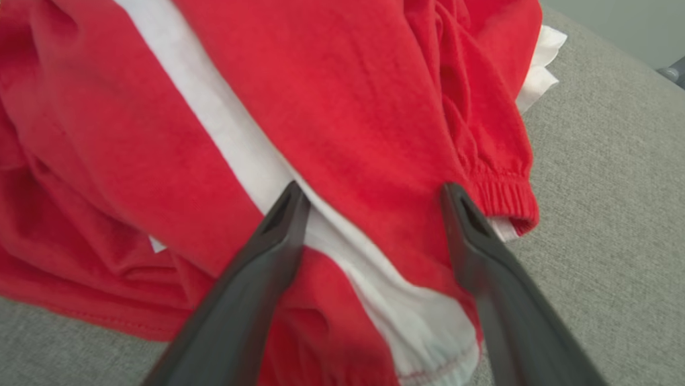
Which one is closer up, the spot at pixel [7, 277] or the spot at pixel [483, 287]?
spot at pixel [483, 287]
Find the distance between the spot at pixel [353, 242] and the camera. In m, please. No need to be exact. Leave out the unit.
0.10
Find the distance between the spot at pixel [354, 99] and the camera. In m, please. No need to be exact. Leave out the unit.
0.10
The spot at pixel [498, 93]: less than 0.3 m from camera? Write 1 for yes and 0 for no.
1
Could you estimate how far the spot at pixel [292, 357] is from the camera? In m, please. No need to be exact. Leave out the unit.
0.10
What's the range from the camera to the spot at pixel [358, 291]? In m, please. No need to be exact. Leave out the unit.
0.10
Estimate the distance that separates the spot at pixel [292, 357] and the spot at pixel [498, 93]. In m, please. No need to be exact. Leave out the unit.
0.12
